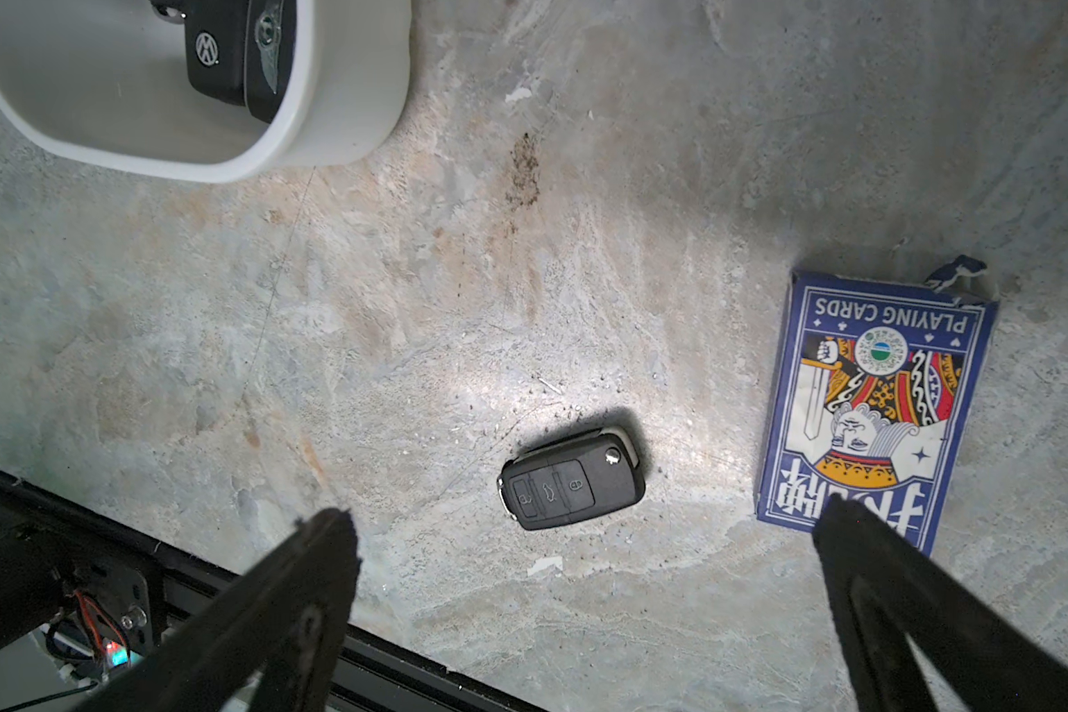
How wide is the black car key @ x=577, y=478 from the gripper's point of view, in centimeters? 3.2cm.
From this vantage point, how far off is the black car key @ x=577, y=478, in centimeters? 19.6cm.
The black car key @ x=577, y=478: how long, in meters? 0.062m.
